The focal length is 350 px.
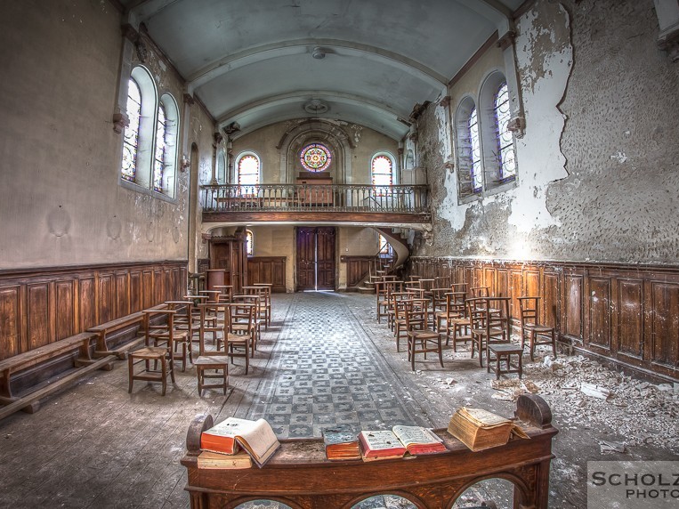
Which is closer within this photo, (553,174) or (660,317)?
(660,317)

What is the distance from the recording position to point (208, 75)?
30.9ft

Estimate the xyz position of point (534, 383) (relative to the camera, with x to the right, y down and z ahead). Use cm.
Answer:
(237, 158, 425)

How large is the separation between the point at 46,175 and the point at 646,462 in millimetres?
7122

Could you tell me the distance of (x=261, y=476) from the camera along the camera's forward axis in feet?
5.11

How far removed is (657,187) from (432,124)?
7947 millimetres

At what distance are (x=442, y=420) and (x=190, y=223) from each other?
354 inches

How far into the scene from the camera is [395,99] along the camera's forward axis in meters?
12.5

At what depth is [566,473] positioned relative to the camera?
8.33 feet

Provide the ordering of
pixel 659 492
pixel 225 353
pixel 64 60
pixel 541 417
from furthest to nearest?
pixel 64 60, pixel 225 353, pixel 659 492, pixel 541 417

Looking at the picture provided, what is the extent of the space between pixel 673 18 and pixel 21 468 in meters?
7.65

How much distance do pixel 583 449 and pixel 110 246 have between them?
708 cm

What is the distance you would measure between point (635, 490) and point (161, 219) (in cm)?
880

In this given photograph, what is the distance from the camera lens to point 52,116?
187 inches

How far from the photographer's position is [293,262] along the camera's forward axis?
601 inches

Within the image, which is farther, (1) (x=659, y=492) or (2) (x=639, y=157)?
(2) (x=639, y=157)

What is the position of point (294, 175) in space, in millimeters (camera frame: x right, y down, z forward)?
(-2021, -3471, 15335)

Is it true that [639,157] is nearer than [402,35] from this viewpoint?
Yes

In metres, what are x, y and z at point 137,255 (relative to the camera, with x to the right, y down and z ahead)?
(-4.12, 0.03, 7.05)

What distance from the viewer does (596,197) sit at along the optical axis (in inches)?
201

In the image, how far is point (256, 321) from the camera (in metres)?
6.26

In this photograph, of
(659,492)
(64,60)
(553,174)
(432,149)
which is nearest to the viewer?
(659,492)

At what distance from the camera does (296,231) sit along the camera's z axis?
15452 millimetres
